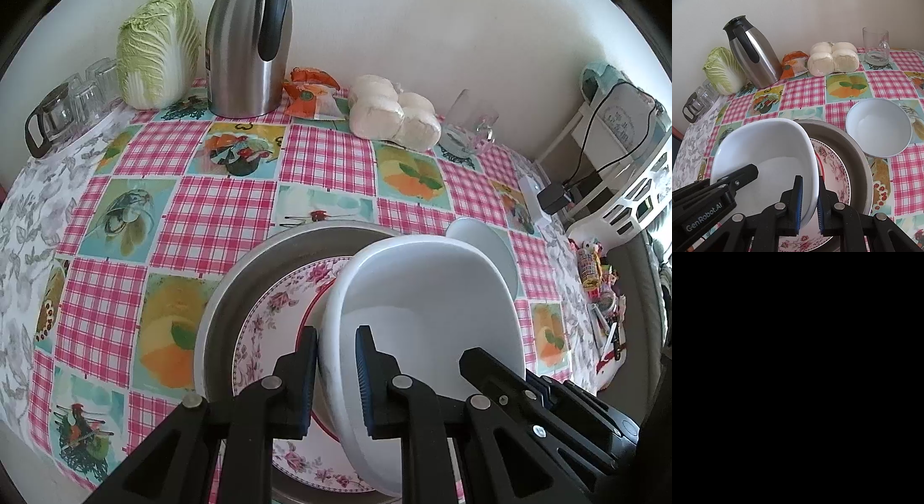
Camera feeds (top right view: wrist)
Going by depth from the camera, is the floral plate at (835,164) the nearer one relative to the round white bowl at (880,129)? (yes/no)

Yes

how far apart the floral plate at (835,164) and the round white bowl at (880,129)

4 inches

which of pixel (917,152) and pixel (712,205) does the camera see from farther away

Pixel (917,152)

How far is it from pixel (917,152) over to pixel (826,170)?

7 inches

